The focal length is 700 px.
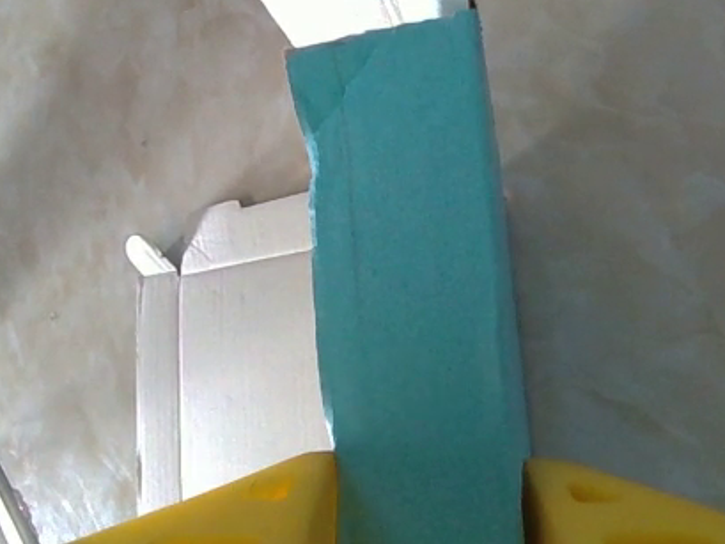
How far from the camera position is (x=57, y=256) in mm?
370

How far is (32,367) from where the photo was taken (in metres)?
0.378

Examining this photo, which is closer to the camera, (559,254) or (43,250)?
(559,254)

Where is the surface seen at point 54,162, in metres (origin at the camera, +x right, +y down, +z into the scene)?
(-0.161, -0.058, 0.378)

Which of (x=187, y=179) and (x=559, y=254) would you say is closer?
(x=559, y=254)

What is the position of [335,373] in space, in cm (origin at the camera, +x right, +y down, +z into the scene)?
(-0.3, 1.2, 8.7)

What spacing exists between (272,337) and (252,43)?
12.1cm

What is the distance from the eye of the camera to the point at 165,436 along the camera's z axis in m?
0.307

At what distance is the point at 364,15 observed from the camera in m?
0.113

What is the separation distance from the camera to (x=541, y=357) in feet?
0.665

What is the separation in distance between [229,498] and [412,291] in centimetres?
3.1

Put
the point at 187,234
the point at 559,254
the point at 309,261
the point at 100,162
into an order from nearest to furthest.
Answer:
the point at 559,254
the point at 309,261
the point at 187,234
the point at 100,162

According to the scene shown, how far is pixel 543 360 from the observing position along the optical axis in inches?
7.96

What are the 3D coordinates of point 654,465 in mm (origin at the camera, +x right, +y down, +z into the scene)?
(78, 51, 181)

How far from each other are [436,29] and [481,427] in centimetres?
4.9

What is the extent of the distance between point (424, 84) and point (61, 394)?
0.325m

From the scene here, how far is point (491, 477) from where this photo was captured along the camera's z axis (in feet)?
0.262

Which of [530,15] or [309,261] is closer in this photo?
[530,15]

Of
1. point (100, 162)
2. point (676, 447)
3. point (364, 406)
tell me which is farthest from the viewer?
point (100, 162)

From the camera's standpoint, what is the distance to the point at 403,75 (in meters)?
0.086

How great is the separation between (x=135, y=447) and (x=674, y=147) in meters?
0.255

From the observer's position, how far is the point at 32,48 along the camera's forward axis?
0.402m

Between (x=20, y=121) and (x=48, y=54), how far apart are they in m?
0.042
